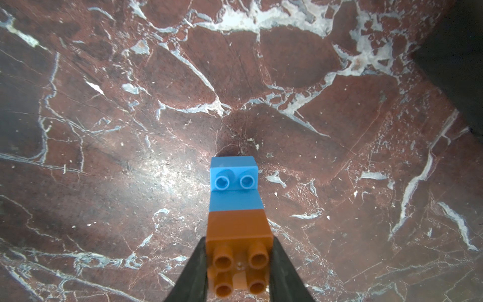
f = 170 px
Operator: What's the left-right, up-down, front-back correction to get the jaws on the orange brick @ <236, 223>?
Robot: Left 0.1 cm, up 1.9 cm and back 0.2 cm
